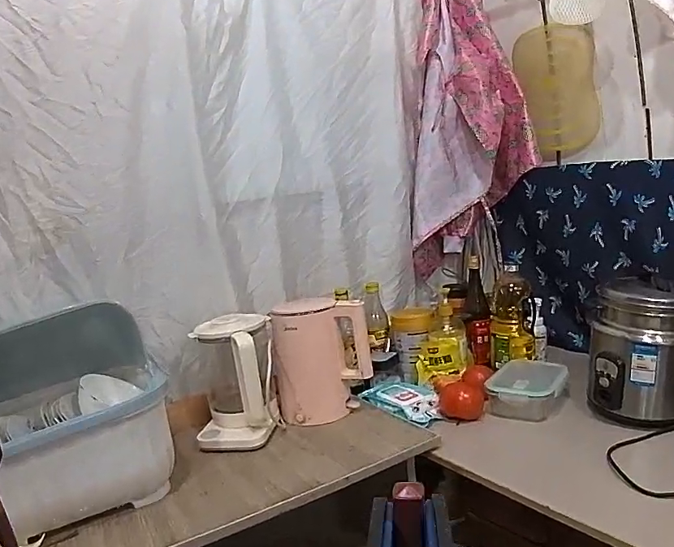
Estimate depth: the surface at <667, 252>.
97.8 cm.
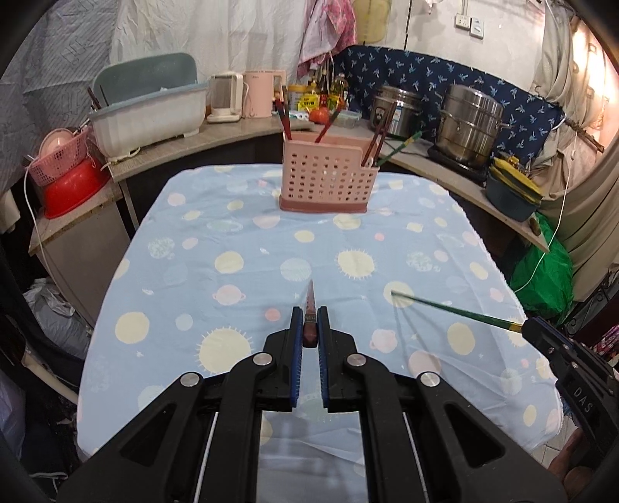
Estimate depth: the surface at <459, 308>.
31.5 cm.
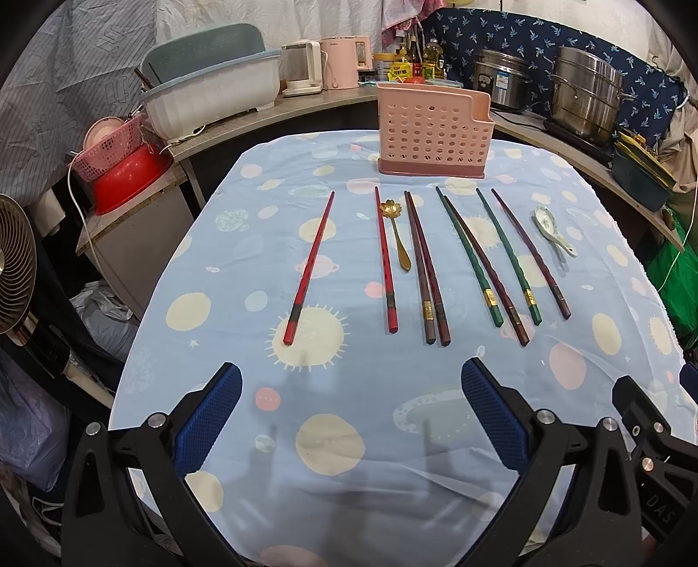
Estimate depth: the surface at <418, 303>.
24.3 cm.
